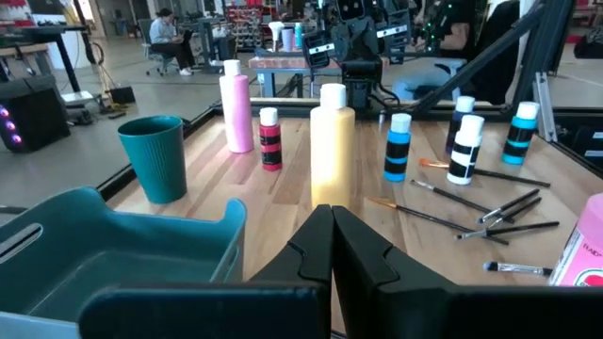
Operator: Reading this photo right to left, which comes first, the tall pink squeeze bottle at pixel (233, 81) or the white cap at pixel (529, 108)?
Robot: the white cap
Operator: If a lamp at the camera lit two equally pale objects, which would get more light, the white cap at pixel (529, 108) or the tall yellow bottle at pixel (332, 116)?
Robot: the tall yellow bottle
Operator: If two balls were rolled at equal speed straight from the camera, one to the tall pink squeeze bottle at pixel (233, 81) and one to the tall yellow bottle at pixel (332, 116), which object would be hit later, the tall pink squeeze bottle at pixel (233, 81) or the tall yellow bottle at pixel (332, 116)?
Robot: the tall pink squeeze bottle
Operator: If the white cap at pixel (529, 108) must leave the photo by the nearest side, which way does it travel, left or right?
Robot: right
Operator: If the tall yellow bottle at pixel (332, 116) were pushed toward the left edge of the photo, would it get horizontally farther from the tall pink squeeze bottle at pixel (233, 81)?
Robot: no
